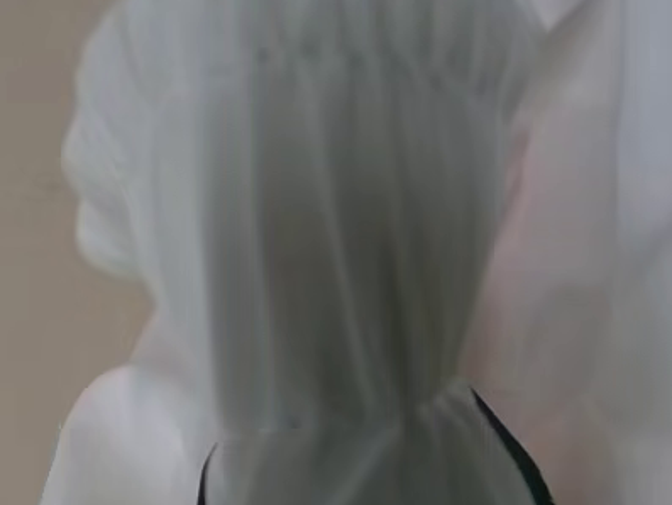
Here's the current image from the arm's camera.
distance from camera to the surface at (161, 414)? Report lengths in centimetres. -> Approx. 15.1cm.
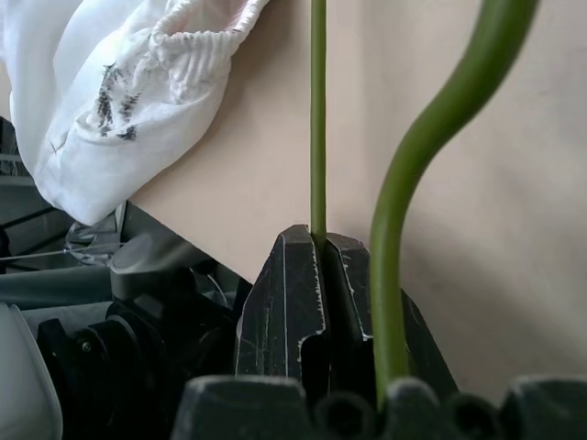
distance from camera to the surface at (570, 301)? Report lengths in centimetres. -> Approx. 7.9cm.
